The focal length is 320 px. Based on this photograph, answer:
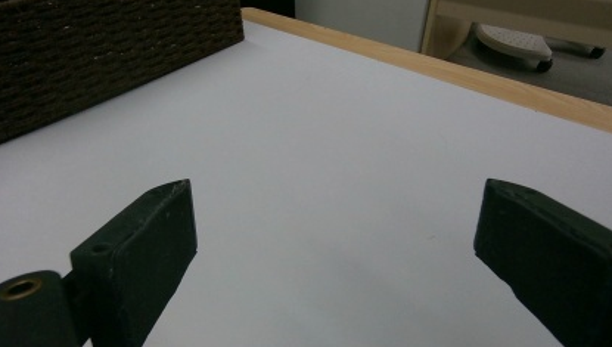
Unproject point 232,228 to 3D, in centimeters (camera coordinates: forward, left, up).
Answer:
(25.6, 5.9, -4.4)

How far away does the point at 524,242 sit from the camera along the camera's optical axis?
0.260 ft

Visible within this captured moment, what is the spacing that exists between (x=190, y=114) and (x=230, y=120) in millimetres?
52

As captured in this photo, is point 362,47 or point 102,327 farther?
point 362,47

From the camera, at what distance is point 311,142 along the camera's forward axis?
0.327 m

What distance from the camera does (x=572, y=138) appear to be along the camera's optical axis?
0.310m

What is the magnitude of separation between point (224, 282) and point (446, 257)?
0.157 meters

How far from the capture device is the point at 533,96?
0.399 metres

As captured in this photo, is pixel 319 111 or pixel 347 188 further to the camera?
pixel 319 111

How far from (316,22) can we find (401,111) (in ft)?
4.838

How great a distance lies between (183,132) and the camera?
0.352 m

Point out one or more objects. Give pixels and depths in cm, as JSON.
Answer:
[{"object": "basket", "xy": [105, 55], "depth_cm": 38.0}]

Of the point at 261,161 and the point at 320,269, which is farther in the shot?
the point at 261,161

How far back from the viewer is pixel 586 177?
27.3 centimetres

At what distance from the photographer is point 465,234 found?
24.1 cm

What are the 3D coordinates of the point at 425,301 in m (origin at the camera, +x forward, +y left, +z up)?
(0.206, -0.077, -0.083)

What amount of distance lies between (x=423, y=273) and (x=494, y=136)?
0.180 metres

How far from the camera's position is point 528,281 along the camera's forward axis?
3.10 inches
